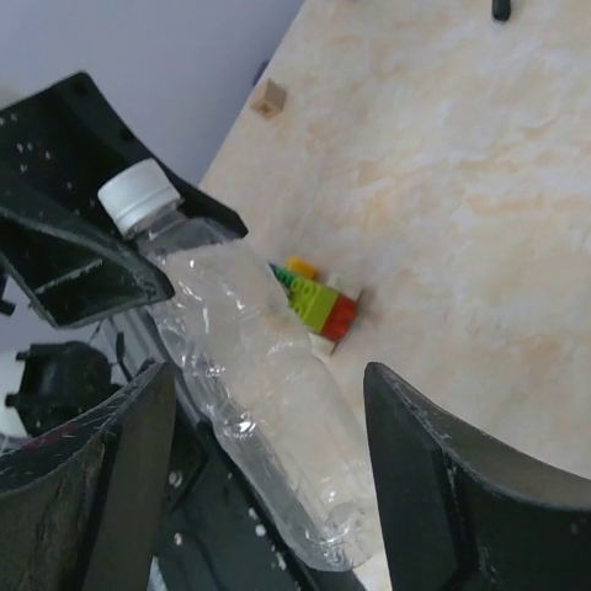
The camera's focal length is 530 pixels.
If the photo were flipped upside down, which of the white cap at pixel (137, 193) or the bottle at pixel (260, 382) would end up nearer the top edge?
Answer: the bottle
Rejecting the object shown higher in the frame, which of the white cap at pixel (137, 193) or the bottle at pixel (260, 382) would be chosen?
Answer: the bottle
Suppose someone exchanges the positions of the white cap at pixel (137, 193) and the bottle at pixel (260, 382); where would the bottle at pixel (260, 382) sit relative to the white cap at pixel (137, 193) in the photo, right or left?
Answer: left
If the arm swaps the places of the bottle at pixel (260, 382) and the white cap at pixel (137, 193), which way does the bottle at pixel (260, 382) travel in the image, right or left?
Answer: left
